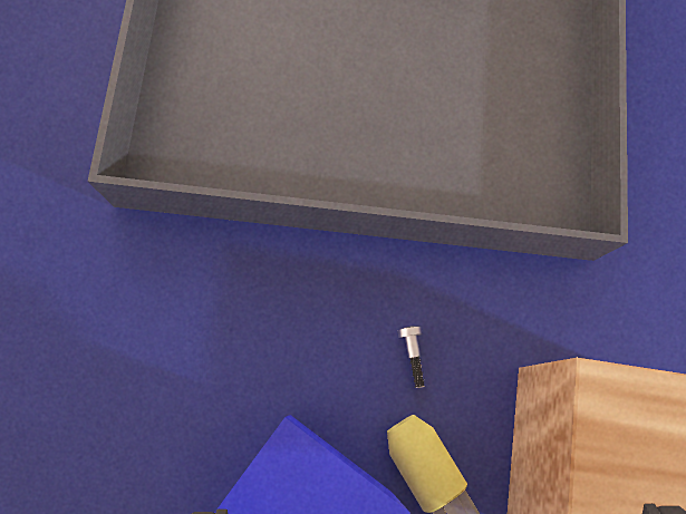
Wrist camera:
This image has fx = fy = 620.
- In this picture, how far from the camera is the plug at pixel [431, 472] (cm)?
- 17.5 cm.
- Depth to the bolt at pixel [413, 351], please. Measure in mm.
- 191 mm.
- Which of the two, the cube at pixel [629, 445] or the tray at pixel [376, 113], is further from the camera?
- The tray.
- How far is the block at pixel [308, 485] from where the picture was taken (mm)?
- 150 mm.
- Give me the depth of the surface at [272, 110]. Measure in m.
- 0.210 m.
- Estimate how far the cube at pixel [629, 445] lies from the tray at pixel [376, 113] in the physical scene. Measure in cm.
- 12.9 cm.
